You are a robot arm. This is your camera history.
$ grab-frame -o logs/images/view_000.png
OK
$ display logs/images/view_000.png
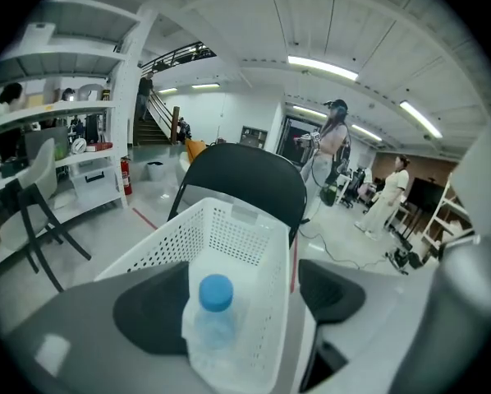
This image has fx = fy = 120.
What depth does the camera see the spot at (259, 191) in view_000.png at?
0.39 m or so.
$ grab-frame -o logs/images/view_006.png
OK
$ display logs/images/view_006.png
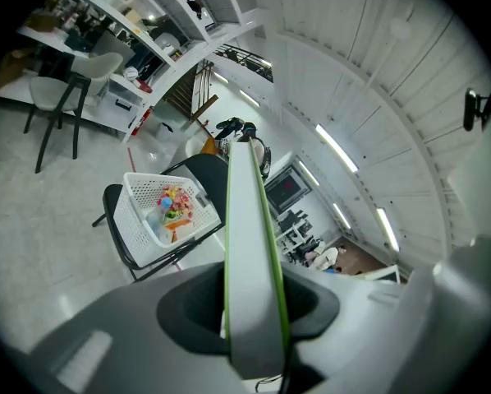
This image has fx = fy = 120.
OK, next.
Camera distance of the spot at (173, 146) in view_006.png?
The camera is 2.09 m from the spot at (173, 146) in view_006.png.
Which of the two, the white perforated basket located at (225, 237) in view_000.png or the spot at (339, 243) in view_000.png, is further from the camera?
Looks like the spot at (339, 243) in view_000.png.
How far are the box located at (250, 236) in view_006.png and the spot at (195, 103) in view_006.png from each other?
Just about 5.42 m.
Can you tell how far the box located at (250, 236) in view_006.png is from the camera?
Roughly 0.09 m from the viewpoint.
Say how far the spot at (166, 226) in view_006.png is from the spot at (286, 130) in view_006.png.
I'd say 4.85 m.
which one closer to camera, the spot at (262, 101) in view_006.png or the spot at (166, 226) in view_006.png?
Closer: the spot at (166, 226) in view_006.png
